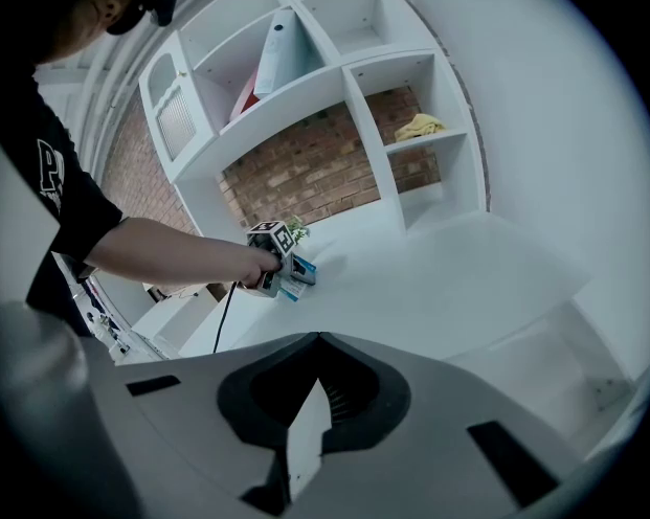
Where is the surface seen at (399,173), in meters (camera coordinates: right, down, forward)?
(0.335, -0.386, 0.621)

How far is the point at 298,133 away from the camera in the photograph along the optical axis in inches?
22.97

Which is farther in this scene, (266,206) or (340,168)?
(266,206)

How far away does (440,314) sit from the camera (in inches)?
8.12

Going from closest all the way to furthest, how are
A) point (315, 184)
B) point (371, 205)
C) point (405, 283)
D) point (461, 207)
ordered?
point (405, 283), point (461, 207), point (371, 205), point (315, 184)

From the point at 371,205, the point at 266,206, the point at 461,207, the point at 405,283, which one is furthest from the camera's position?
the point at 266,206

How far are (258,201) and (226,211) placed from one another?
0.17 metres

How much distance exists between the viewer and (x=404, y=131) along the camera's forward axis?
347 millimetres

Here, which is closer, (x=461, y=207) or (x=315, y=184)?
(x=461, y=207)

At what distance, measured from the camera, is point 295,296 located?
390 mm

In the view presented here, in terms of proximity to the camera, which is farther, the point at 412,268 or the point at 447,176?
the point at 447,176

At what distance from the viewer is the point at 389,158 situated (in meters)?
0.60

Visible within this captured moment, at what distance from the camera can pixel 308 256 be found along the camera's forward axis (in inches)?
23.61

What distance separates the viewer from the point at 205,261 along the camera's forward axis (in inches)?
8.64

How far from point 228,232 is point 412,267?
0.76 metres

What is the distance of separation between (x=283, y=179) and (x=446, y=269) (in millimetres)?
735

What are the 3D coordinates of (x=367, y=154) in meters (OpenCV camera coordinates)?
(0.163, -0.394, 0.519)

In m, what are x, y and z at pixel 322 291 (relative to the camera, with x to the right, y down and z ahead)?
(-0.005, 0.078, 0.381)

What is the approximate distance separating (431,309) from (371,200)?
23.42 inches

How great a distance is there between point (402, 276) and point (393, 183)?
0.25 metres

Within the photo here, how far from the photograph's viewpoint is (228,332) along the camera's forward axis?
372 mm

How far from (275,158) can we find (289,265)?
1.955 feet

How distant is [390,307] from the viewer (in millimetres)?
261
